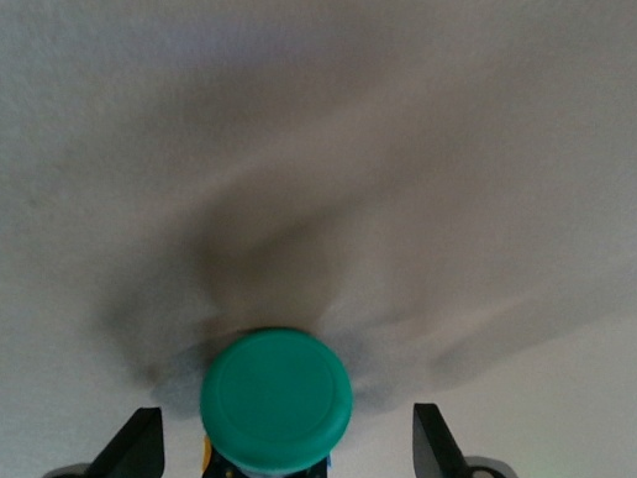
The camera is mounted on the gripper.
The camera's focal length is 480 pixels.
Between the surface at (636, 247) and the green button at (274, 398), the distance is 103 millimeters.
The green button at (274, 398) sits 116 millimeters from the camera.
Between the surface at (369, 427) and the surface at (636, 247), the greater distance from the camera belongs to the surface at (369, 427).
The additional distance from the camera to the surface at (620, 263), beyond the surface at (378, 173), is 27 millimeters.
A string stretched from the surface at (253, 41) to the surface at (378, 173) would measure 37 millimeters.
